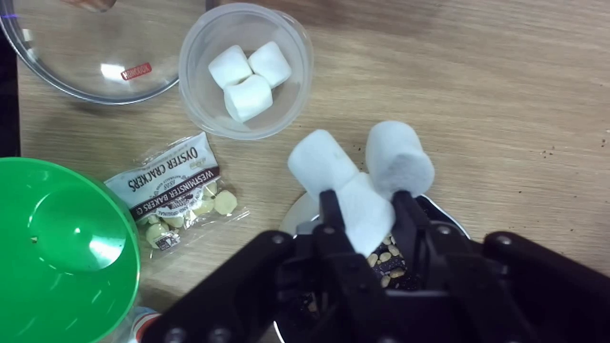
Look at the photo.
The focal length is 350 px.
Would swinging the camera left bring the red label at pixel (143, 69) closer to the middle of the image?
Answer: yes
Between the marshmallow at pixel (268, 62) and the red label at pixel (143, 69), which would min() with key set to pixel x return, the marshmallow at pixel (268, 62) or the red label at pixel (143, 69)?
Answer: the red label
